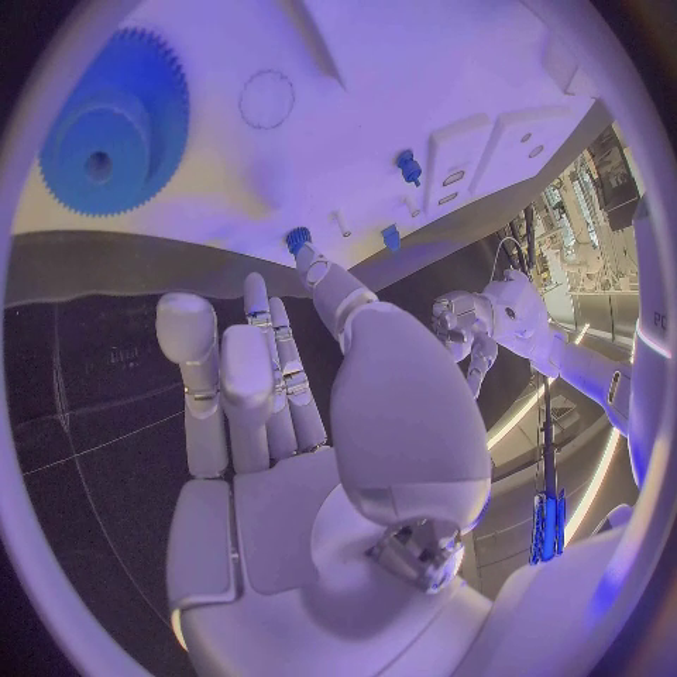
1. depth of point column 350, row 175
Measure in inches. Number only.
4.5
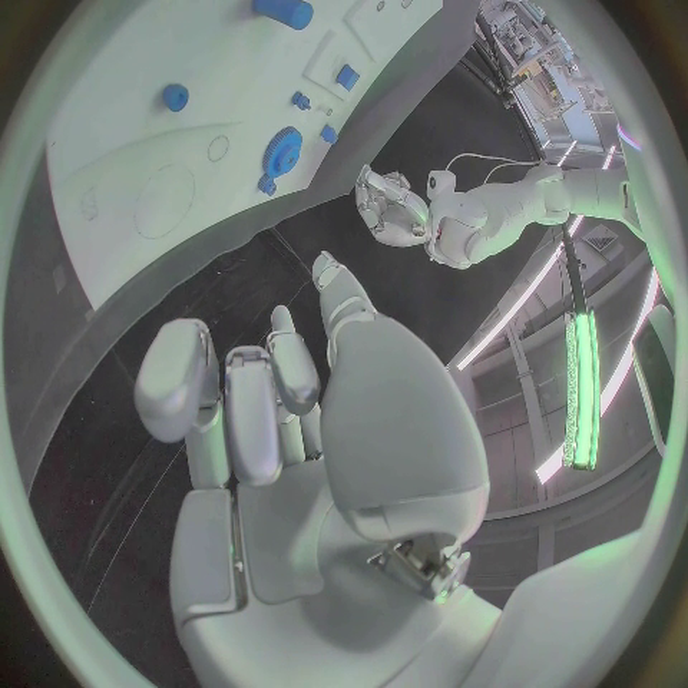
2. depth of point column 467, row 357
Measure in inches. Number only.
75.1
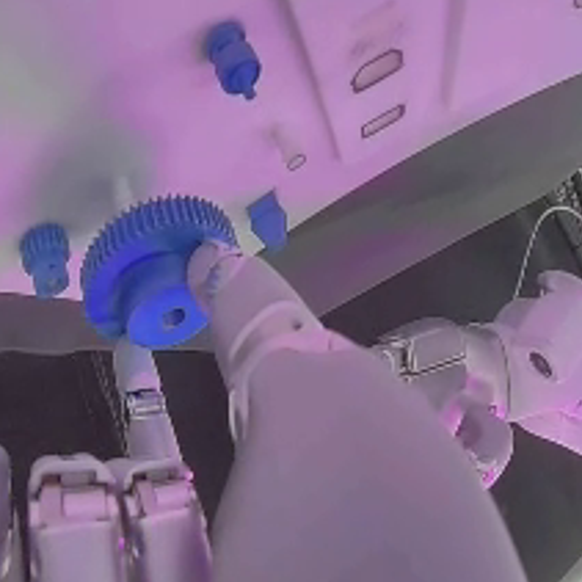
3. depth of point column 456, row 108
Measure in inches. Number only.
8.2
